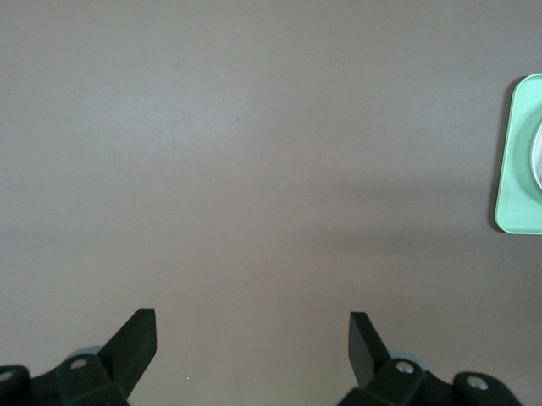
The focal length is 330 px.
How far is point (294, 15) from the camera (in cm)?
53.0
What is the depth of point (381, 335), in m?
0.616
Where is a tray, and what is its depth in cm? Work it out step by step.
Pixel: (518, 211)
Opposite edges: (518, 84), (518, 233)
Apparent size = 233 - 84 = 149 px
Physical size ~ 25.3 cm
Distance from the camera = focal length * physical size / apparent size = 330 * 25.3 / 149 = 56.0 cm
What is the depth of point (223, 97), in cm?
55.5
